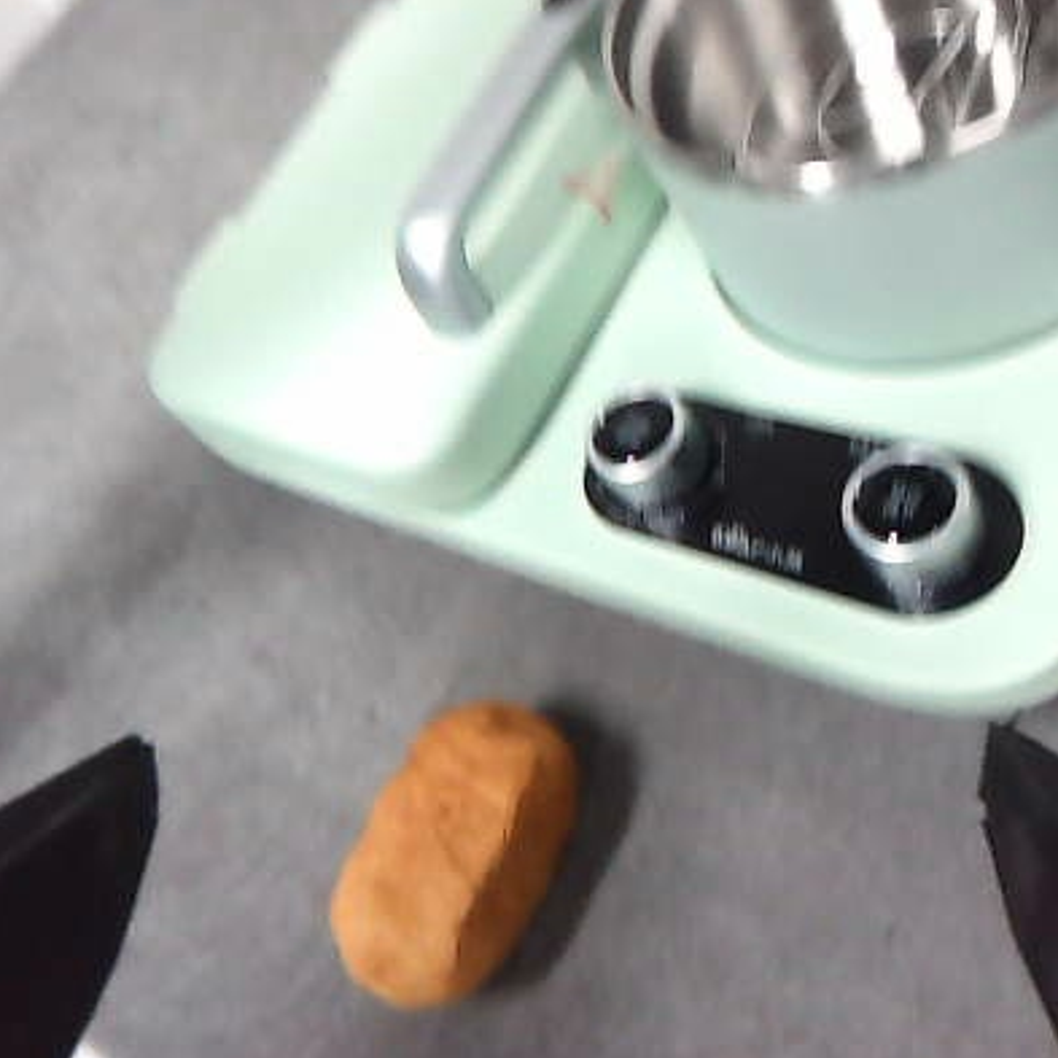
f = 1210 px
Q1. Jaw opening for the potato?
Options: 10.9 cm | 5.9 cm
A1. 5.9 cm

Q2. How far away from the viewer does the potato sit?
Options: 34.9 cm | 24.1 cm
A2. 34.9 cm

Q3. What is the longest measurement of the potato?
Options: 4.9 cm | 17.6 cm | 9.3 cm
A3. 9.3 cm

